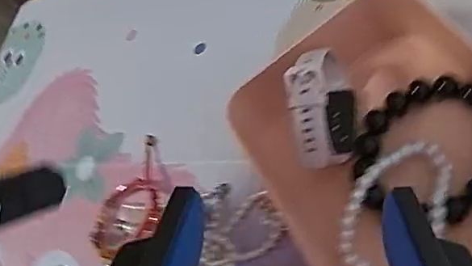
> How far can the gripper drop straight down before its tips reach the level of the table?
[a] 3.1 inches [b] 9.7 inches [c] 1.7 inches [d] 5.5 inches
[d] 5.5 inches
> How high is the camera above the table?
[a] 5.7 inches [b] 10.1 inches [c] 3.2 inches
[b] 10.1 inches
